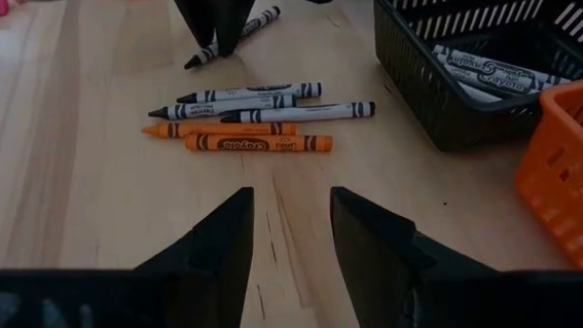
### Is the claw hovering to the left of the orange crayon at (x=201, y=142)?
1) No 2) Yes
1

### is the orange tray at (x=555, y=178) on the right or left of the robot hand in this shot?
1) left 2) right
2

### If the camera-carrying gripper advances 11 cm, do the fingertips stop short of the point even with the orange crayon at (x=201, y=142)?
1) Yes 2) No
2

